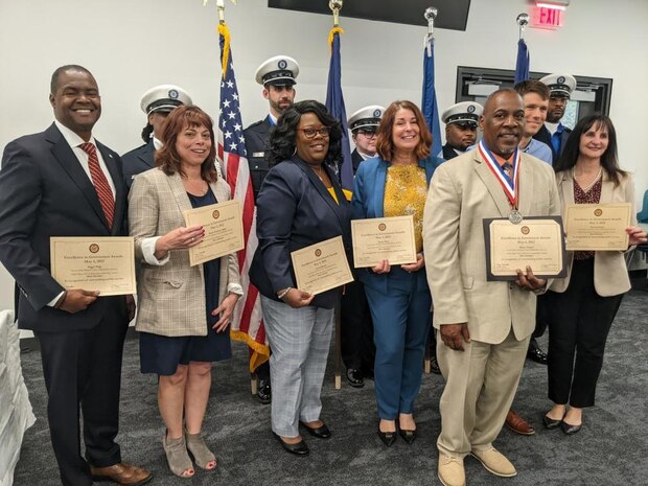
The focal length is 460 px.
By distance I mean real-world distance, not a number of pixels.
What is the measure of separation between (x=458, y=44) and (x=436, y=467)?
3943 mm

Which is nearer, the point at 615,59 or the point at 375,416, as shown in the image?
the point at 375,416

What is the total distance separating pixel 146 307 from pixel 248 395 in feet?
4.35

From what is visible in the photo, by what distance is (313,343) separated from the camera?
2264 millimetres

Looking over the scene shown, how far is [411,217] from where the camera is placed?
205 cm

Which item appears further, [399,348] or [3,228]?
[399,348]

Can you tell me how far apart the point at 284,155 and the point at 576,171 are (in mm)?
1441

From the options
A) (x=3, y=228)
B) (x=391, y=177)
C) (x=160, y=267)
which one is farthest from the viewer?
(x=391, y=177)

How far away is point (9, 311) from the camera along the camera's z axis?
2.26 m

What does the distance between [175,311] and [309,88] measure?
2.92 meters

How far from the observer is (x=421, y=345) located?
2287 millimetres

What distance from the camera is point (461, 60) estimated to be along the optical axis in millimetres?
4594

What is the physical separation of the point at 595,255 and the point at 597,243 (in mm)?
143

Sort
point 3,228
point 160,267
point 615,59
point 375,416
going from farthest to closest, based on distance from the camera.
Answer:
1. point 615,59
2. point 375,416
3. point 160,267
4. point 3,228

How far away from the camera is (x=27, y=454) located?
2262 mm

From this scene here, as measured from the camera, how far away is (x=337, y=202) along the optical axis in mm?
2107

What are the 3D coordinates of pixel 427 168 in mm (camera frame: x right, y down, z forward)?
(493, -352, 2188)

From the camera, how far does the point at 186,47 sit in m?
3.79

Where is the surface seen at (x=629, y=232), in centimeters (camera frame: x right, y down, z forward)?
(140, -5, 212)

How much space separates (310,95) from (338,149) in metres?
2.22

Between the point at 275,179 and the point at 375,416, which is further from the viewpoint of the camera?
the point at 375,416

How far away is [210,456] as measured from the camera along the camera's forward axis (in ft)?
7.10

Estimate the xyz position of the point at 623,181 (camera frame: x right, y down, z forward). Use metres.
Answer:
(1.43, -0.29, 2.20)
